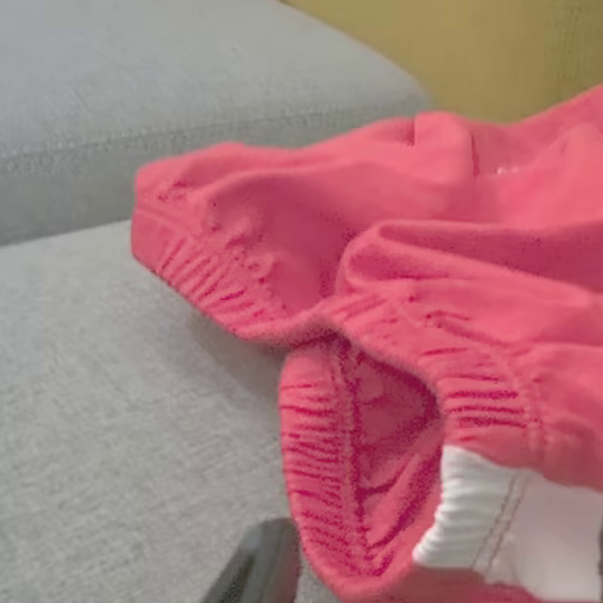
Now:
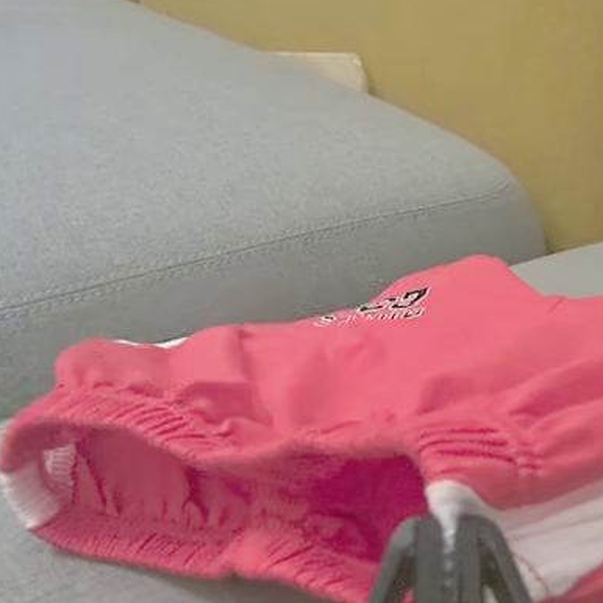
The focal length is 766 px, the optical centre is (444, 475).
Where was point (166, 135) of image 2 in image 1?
[26, 20]
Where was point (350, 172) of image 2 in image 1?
[232, 69]
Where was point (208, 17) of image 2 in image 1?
out of view
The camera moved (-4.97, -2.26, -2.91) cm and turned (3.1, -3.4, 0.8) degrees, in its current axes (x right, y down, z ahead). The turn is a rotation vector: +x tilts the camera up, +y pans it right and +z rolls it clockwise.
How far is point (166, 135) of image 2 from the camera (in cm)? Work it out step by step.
In image 1: (26, 20)
Lens distortion: too large to triangulate
Estimated depth ≈ 57.9 cm
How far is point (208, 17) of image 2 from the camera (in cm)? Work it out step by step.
In image 1: out of view, so can't triangulate
Estimated depth ≈ 113.4 cm
